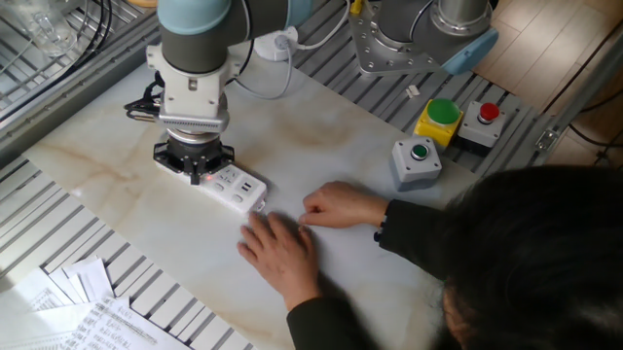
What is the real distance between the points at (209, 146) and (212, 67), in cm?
15.7
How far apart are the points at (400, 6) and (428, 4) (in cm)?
5.8
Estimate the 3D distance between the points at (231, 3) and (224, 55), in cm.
6.7
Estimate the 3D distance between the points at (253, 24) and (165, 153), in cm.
28.3
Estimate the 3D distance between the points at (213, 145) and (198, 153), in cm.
2.6
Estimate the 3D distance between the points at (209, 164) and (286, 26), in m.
0.288
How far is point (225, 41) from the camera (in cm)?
50.9
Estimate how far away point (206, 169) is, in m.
0.748
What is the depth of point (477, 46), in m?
0.834
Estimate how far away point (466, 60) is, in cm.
85.6
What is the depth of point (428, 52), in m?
0.911
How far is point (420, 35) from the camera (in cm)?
90.5
